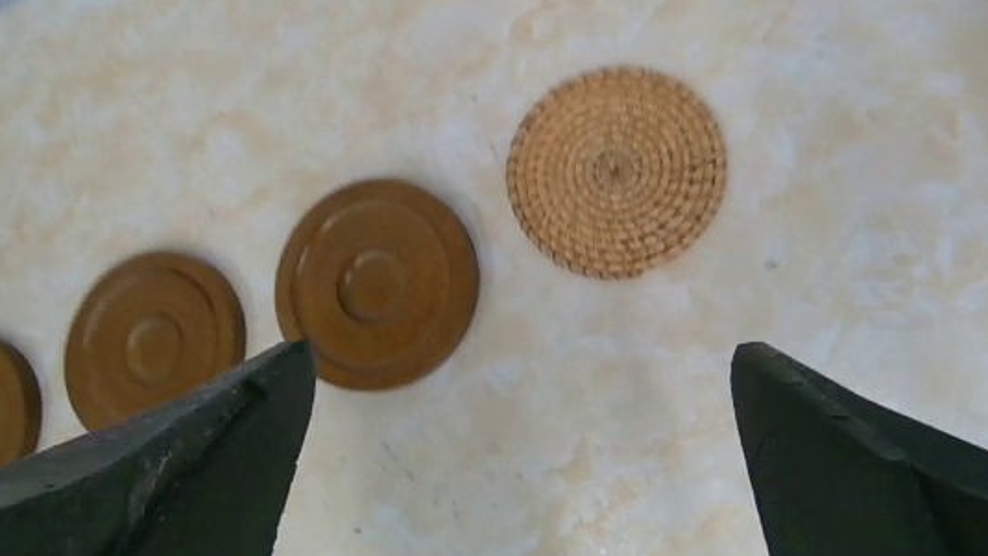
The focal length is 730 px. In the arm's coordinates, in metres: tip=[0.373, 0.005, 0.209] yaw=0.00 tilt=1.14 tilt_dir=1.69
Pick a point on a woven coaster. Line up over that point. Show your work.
Woven coaster: at (617, 159)
Spot straight below the gripper: (637, 404)
Gap right in the picture: about -0.005 m
Gap up in the picture: about 0.117 m
Picture right, in the arm's axes = (cos(yaw), sin(yaw)) = (cos(0.00), sin(0.00)) = (1.000, 0.000)
Picture up, in the arm's axes = (-sin(yaw), cos(yaw)) = (0.000, 1.000)
Move = gap right * picture right + gap up * picture up = -0.005 * (1.000, 0.000) + 0.117 * (0.000, 1.000) = (-0.005, 0.117) m
Target = tip + move = (0.373, 0.005) + (-0.005, 0.117) = (0.368, 0.122) m
Distance to move = sqrt((-0.005)^2 + 0.117^2) = 0.117 m
Already lined up (within 0.02 m)? 0.117 >= 0.02, so no
